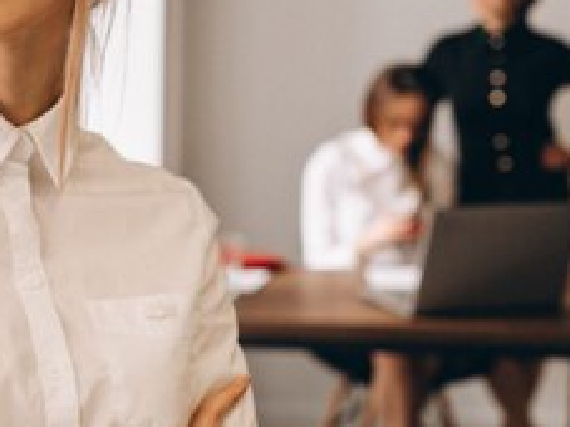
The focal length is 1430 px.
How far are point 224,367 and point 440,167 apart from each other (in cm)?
325

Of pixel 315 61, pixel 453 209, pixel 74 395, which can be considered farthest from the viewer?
pixel 315 61

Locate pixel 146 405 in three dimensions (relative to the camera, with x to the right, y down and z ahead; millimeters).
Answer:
(-119, 165, 1220)

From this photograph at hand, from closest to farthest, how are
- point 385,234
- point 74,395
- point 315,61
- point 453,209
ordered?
point 74,395 → point 453,209 → point 385,234 → point 315,61

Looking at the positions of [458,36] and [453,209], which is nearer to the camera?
[453,209]

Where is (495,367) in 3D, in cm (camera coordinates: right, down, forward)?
(67, 49, 462)

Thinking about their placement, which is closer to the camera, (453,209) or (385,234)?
(453,209)

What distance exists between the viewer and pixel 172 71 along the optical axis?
476 centimetres

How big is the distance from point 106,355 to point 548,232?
2151mm

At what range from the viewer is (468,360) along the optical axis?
14.3 ft

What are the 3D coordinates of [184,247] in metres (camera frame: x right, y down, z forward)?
(-0.09, 0.03, 1.34)

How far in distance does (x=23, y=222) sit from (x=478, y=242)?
2048mm

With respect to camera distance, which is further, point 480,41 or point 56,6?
point 480,41

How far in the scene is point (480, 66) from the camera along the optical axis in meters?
4.34

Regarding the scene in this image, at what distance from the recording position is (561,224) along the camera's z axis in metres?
3.24

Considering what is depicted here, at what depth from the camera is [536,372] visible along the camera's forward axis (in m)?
4.70

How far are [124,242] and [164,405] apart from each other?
16cm

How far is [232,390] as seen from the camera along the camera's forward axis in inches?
53.4

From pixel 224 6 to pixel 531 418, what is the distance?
1.78 m

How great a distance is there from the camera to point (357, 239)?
4.21m

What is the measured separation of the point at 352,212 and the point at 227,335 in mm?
2883

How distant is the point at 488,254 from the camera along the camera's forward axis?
3194 millimetres

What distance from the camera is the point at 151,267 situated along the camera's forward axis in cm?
129
